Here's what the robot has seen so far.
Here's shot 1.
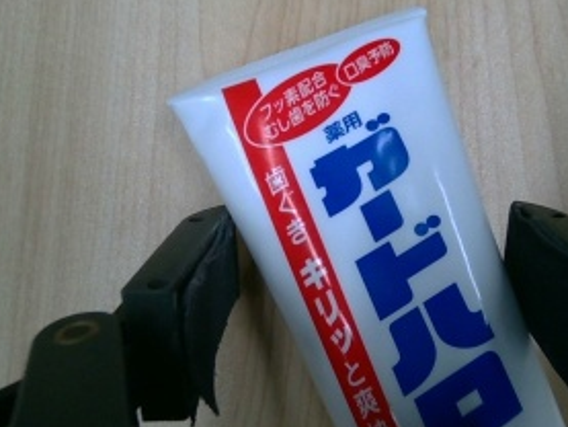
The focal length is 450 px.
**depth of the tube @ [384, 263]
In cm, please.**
8.5 cm.

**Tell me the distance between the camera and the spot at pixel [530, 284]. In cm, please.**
7.8 cm.

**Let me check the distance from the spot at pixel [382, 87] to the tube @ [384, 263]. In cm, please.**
3.4 cm.

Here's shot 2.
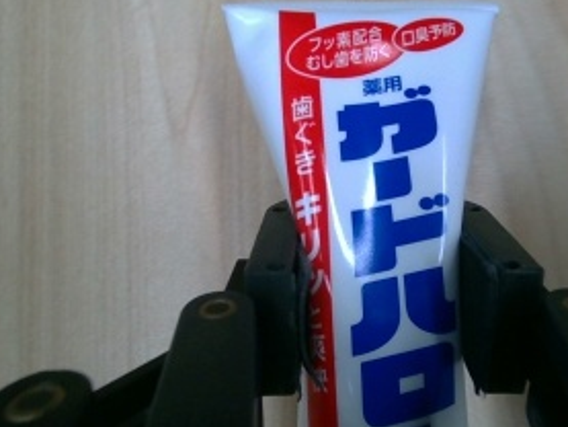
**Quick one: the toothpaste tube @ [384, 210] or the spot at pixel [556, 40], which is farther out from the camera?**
The spot at pixel [556, 40].

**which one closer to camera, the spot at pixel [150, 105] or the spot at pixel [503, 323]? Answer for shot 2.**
The spot at pixel [503, 323].

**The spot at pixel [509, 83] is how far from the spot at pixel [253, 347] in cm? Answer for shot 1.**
9.4 cm.

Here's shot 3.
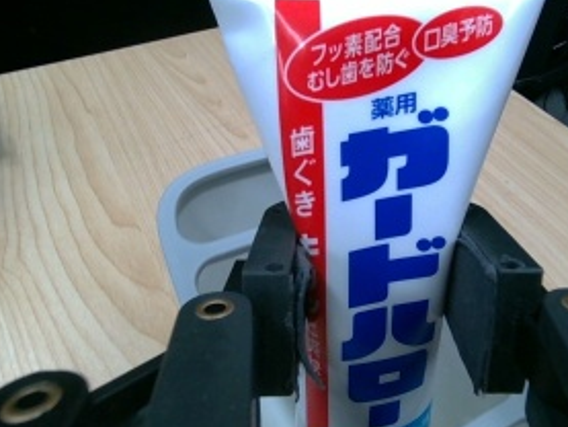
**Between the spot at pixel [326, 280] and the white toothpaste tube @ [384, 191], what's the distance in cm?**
2.0 cm.

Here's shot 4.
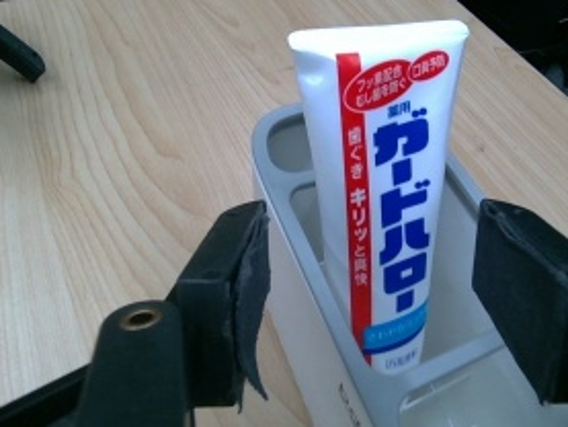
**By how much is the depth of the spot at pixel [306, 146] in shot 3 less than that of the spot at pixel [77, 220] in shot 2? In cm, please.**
5.7 cm.

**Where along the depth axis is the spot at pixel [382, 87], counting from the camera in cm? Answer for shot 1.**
8.4 cm.

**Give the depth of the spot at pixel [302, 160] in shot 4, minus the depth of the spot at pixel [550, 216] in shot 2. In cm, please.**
6.4 cm.

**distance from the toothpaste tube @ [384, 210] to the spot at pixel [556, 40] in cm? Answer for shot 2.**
9.5 cm.

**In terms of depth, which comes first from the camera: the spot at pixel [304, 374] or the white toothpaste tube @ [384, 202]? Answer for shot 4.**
The white toothpaste tube @ [384, 202].

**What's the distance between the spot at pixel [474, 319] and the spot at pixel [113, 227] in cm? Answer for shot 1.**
8.3 cm.

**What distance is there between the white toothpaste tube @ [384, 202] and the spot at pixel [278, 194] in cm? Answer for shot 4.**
4.1 cm.

